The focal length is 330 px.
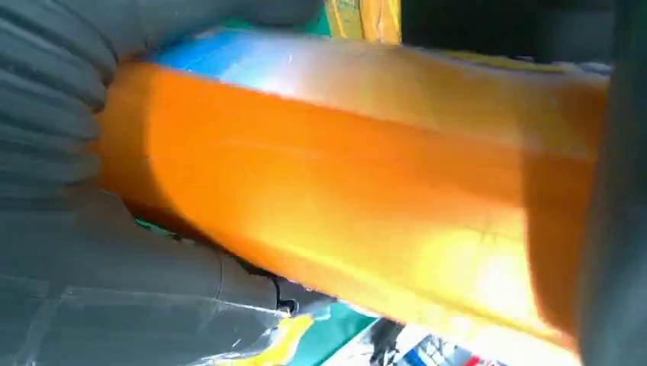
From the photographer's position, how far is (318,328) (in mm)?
603

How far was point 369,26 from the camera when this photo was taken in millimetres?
267

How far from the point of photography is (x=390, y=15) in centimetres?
26.8
